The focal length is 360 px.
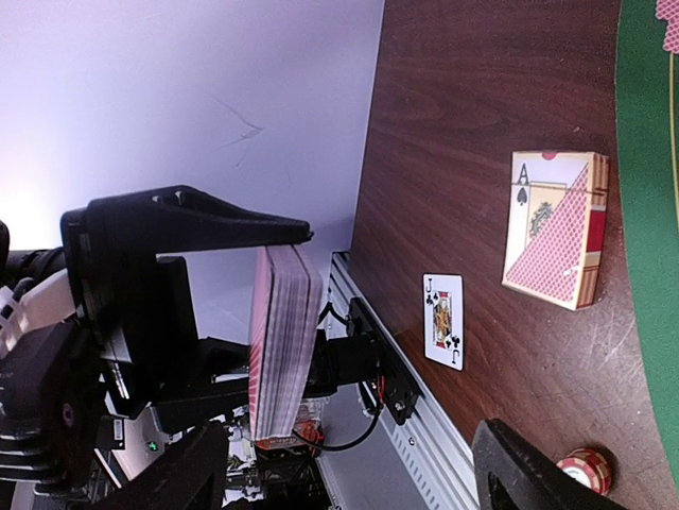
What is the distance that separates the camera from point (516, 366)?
245 mm

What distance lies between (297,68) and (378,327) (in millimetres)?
377

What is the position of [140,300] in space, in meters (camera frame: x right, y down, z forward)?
(-0.088, 0.021, 0.138)

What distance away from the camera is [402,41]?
37.3cm

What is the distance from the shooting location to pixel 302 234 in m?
0.14

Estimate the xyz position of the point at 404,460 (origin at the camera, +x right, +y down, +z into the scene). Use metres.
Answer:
(0.076, 0.262, 0.399)

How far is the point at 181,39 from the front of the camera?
0.40 metres

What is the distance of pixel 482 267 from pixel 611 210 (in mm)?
127

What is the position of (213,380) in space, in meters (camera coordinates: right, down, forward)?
(-0.070, 0.069, 0.177)

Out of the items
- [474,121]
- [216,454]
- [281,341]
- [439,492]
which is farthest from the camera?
[439,492]

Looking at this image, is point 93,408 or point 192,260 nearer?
point 93,408

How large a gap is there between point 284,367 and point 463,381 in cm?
25.2

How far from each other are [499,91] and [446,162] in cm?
9.0

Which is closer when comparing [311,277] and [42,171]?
[311,277]

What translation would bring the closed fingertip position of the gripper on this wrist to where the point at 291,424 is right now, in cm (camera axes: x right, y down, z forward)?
(-2.0, 0.5, 2.2)

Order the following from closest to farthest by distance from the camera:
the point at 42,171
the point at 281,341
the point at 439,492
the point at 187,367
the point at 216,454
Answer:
the point at 216,454 → the point at 281,341 → the point at 187,367 → the point at 439,492 → the point at 42,171

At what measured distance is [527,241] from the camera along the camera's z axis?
21.1 centimetres

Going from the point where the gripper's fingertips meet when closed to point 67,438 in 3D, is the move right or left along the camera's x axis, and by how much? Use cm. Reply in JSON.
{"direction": "left", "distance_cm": 7.8}

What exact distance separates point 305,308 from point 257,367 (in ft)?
0.09

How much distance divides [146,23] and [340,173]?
1.222ft

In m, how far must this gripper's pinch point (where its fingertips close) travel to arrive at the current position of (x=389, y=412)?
0.39

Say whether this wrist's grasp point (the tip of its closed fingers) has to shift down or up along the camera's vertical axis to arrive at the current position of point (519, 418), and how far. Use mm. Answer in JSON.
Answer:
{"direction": "down", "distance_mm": 74}

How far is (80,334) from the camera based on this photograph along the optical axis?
0.306ft

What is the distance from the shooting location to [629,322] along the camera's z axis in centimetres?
15.7

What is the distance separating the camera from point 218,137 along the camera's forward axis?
0.48 meters

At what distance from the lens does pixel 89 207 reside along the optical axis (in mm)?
115

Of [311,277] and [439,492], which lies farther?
[439,492]
